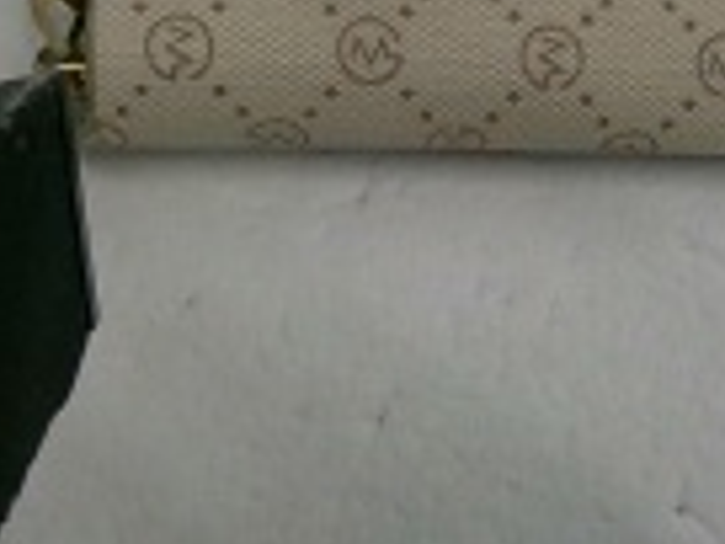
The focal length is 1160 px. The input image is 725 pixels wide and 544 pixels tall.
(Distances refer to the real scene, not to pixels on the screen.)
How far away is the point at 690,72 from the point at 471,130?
30 mm

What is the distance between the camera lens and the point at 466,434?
0.14 meters

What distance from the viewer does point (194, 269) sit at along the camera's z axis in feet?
0.50

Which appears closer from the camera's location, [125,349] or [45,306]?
[45,306]

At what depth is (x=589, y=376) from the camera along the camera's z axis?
0.15 meters

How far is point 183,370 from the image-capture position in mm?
144

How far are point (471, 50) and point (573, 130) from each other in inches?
0.72

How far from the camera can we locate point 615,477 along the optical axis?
139mm

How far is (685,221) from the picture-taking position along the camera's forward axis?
0.16 metres

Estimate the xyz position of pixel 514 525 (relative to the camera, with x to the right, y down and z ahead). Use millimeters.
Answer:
(18, 29, 135)

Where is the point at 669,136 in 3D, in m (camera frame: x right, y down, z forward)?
(0.042, -0.019, 0.156)

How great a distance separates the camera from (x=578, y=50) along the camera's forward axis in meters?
0.15

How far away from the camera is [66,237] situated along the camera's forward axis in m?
0.10

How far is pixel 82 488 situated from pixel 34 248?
0.158ft

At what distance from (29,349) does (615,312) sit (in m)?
0.08

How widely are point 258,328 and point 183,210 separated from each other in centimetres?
2.1

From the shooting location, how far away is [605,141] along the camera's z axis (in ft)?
0.52

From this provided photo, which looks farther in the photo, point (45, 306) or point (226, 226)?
point (226, 226)

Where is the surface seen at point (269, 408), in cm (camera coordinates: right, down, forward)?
(-1.1, 1.6, 14.2)
